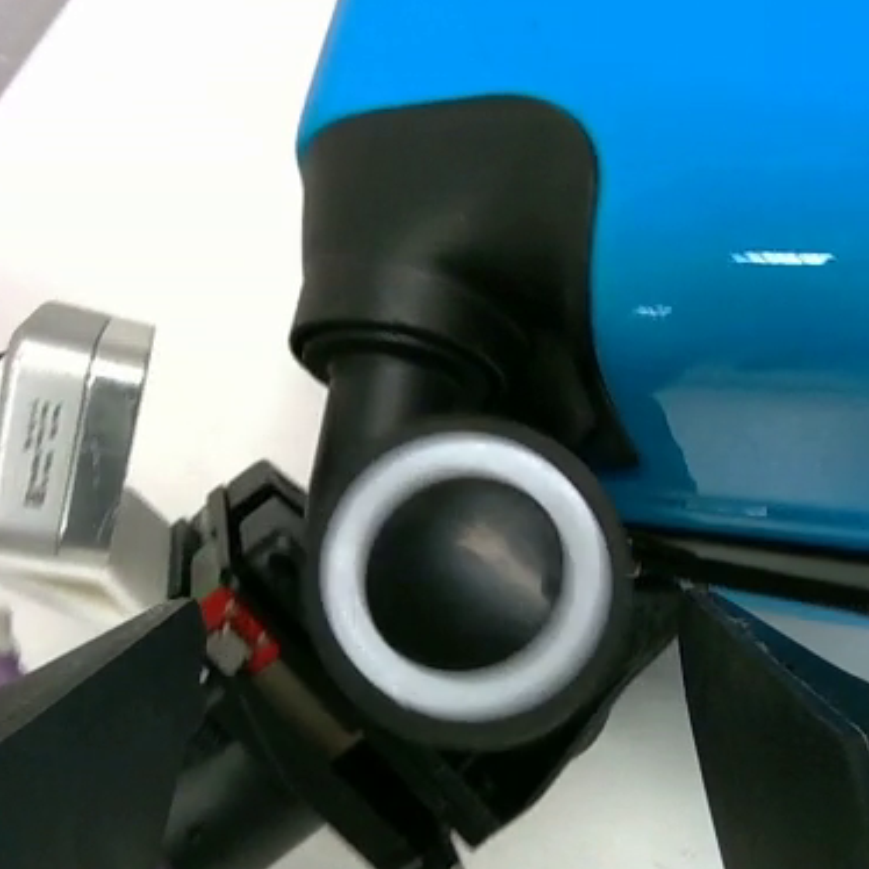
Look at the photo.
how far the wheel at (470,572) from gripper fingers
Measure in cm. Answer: ~1 cm
